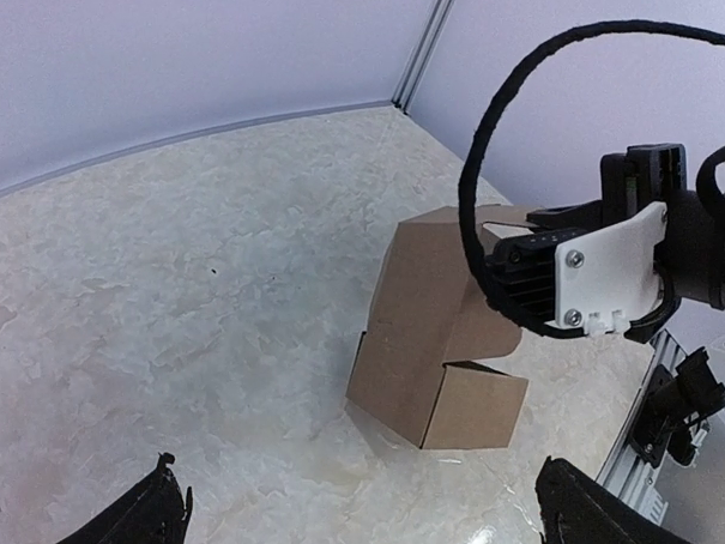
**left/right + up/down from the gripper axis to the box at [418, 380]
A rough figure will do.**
right 4 centimeters; down 10 centimeters

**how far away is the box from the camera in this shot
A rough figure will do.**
28 centimeters

